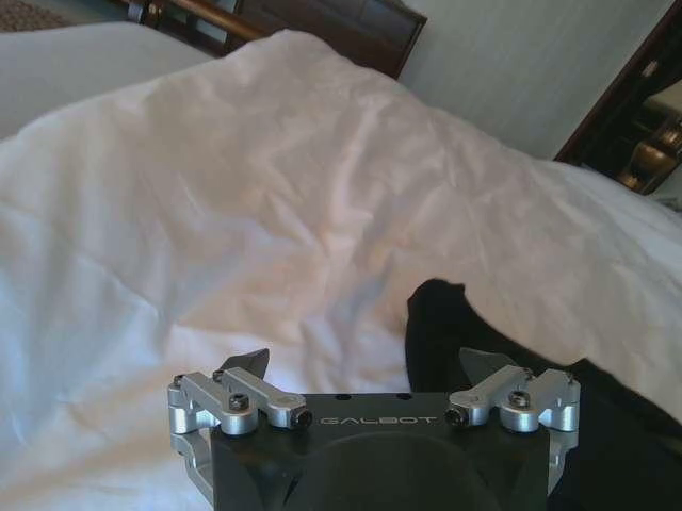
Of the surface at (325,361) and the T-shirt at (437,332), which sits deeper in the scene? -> the T-shirt at (437,332)
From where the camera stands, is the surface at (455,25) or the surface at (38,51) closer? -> the surface at (38,51)
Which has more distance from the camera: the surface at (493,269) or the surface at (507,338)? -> the surface at (493,269)
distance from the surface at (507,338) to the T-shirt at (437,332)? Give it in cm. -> 8.8cm
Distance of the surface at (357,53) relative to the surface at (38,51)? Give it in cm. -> 224.3cm
